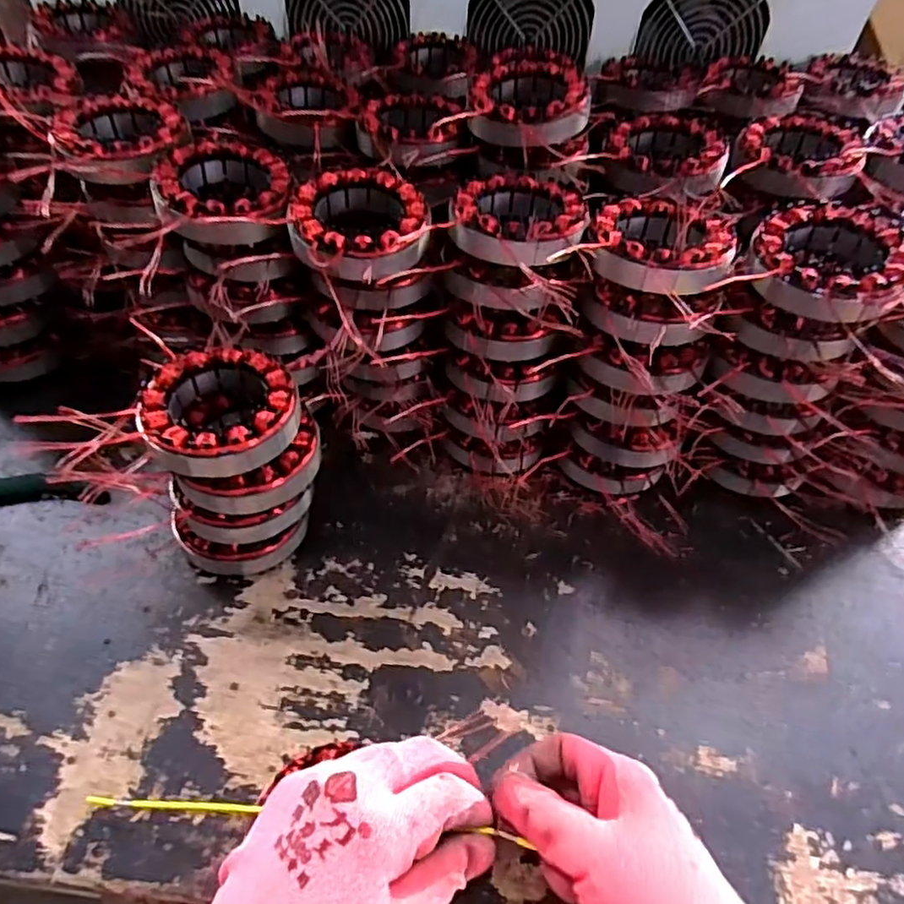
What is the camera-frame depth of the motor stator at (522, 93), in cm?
45.5
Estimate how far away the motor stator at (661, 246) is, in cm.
38.8
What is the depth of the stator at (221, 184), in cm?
40.4
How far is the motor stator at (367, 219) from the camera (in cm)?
39.5
